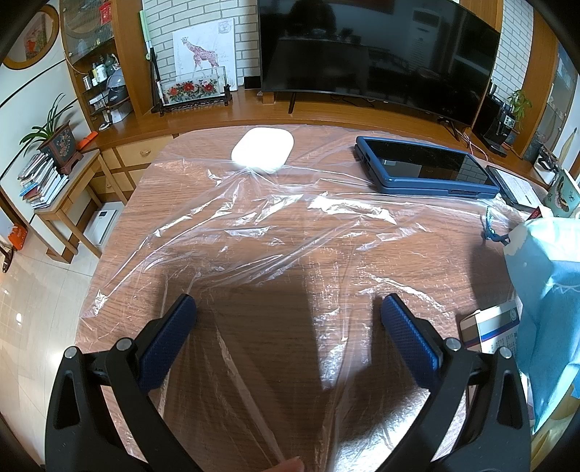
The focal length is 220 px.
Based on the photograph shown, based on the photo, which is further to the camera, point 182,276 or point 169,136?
point 169,136

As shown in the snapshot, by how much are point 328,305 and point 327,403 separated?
2.03 inches

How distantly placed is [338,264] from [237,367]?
78 millimetres

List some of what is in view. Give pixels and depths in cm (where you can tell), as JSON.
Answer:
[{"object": "light blue cloth bag", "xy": [547, 291]}, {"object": "blue case", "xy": [428, 167], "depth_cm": 15.6}, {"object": "brown wood-grain counter", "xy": [152, 189], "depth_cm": 16.1}, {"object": "smooth white oval case", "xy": [263, 149], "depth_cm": 16.6}]

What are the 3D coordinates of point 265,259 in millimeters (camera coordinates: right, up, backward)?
(-13, -13, -127)

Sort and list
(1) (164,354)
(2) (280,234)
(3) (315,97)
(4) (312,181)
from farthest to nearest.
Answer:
(3) (315,97)
(4) (312,181)
(2) (280,234)
(1) (164,354)

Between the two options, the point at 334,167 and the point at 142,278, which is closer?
the point at 142,278

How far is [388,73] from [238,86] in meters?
0.891

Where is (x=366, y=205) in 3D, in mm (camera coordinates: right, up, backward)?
(56, 22, -150)

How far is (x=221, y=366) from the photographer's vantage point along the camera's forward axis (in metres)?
0.092

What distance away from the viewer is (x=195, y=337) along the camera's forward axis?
0.328ft

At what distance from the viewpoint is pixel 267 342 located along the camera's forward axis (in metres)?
0.100

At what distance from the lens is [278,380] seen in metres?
0.090

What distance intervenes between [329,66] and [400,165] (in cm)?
93.7

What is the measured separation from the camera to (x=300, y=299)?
11.4 cm

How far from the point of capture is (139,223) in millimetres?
141

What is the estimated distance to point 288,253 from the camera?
129 mm

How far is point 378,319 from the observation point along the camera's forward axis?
10.6 cm
